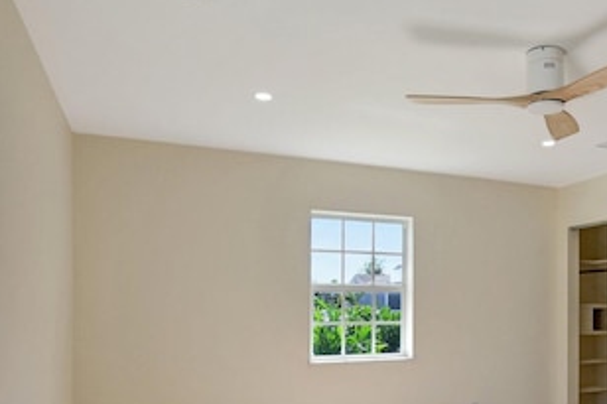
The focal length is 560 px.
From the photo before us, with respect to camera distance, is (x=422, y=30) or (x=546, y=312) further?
(x=546, y=312)

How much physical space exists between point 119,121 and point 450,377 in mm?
3303

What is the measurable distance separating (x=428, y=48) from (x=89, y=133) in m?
2.73

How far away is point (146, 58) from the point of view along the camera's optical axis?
3082mm

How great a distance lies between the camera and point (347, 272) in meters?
4.87

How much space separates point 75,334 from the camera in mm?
4250

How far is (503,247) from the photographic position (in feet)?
16.9

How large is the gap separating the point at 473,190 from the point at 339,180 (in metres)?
1.33

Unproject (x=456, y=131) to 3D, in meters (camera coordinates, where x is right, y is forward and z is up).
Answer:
(1.05, 3.78, 0.49)

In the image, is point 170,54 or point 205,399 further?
point 205,399

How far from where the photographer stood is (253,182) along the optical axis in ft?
15.3

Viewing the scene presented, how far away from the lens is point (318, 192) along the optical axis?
478 centimetres

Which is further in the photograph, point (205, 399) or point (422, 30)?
point (205, 399)

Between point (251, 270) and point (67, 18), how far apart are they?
7.52ft

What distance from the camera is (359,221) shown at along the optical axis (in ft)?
16.3

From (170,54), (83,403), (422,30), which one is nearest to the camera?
(422,30)

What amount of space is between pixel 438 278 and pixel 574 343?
160cm

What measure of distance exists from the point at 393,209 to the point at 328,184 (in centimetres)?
62

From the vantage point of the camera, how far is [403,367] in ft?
15.5

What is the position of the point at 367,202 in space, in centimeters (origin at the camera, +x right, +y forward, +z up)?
(57, 487, -1)

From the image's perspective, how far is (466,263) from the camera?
16.5 ft

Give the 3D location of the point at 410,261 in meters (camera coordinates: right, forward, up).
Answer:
(0.97, 4.91, -0.53)

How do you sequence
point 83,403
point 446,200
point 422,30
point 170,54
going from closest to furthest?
point 422,30
point 170,54
point 83,403
point 446,200
